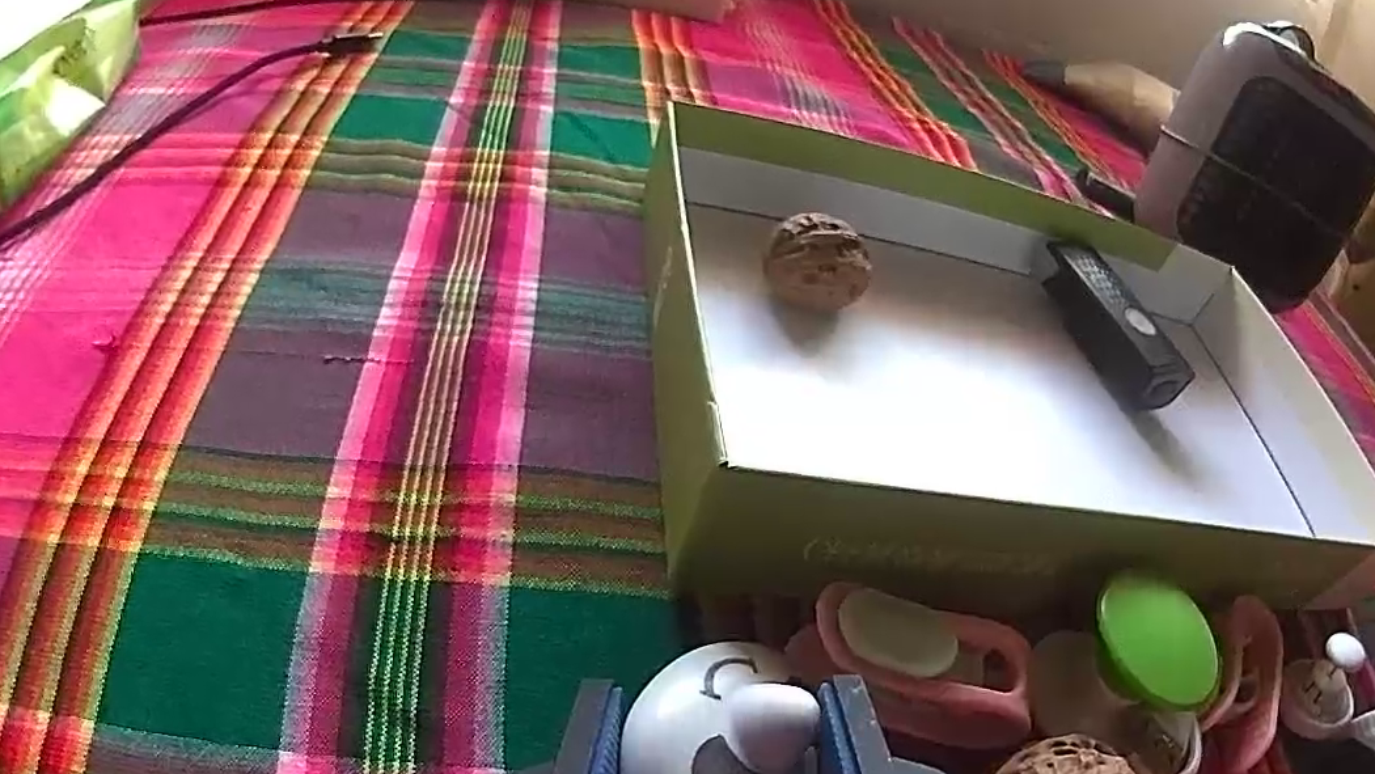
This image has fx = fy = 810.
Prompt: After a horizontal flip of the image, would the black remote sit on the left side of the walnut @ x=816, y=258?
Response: yes

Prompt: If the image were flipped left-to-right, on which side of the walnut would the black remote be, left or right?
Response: left

